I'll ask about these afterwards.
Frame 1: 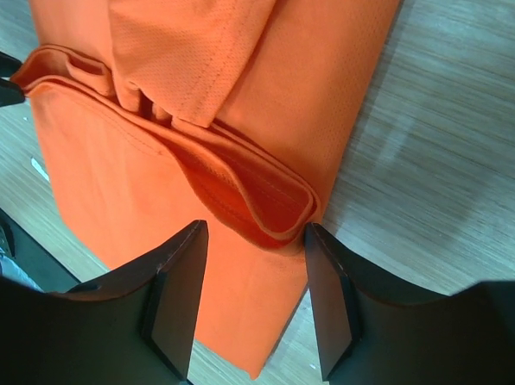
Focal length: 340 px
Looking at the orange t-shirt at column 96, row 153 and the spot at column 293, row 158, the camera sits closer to the spot at column 293, row 158.
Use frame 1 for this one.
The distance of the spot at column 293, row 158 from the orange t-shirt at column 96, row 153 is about 15 centimeters.
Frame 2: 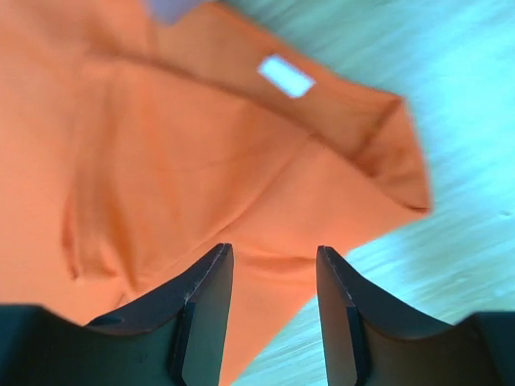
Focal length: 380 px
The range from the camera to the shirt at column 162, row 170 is 26 centimeters.
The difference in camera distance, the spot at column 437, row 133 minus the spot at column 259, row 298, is -6 centimeters.
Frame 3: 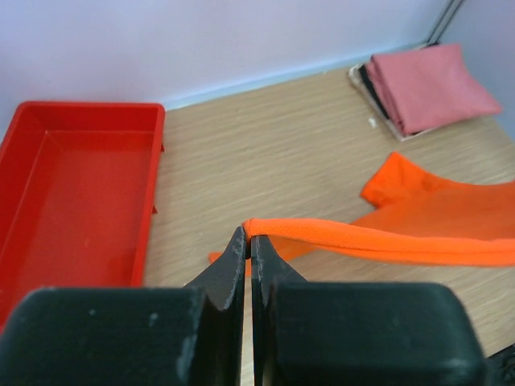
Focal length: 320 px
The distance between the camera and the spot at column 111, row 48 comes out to 60 centimeters.
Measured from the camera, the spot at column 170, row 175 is 66 centimeters away.
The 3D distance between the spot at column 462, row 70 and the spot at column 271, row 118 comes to 48 centimeters.
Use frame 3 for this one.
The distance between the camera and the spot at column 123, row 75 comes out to 66 centimeters.
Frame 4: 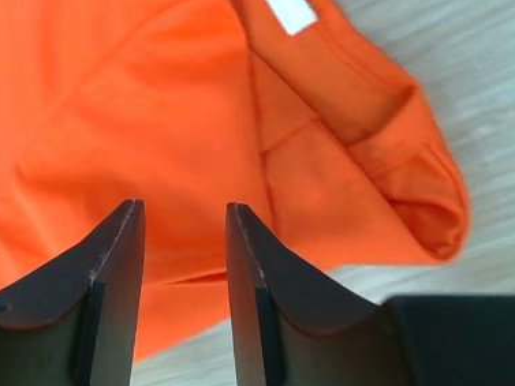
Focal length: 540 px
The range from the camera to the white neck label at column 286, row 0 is 21 centimeters.
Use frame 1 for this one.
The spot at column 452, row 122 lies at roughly 12 centimeters from the camera.
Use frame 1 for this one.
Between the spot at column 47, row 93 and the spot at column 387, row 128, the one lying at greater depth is the spot at column 47, row 93.
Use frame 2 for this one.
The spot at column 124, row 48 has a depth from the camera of 24 centimeters.
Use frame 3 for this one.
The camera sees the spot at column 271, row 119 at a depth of 74 centimeters.
